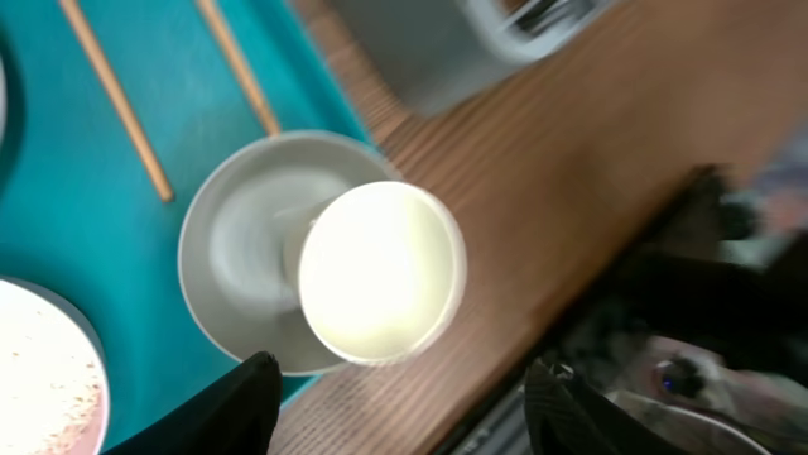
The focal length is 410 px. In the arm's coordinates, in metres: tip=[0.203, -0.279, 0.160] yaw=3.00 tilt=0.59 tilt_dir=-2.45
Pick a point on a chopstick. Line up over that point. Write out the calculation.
Chopstick: at (77, 19)
Going straight down, the gripper lands at: (293, 278)
Offset right in the picture ≈ -0.099 m
Offset up in the picture ≈ 0.128 m
Picture right, in the arm's axes = (cos(yaw), sin(yaw)) = (cos(3.00), sin(3.00)) = (-0.990, 0.141)
Picture up, in the arm's axes = (-sin(yaw), cos(yaw)) = (-0.141, -0.990)
Move = offset right × picture right + offset up × picture up = -0.099 × (-0.990, 0.141) + 0.128 × (-0.141, -0.990) = (0.080, -0.141) m
New position = tip + move = (0.203, -0.279) + (0.080, -0.141) = (0.283, -0.420) m
Length of the move = √(0.080² + (-0.141)²) = 0.162 m
Lined up before moving (within 0.02 m)? 0.162 ≥ 0.02, so no
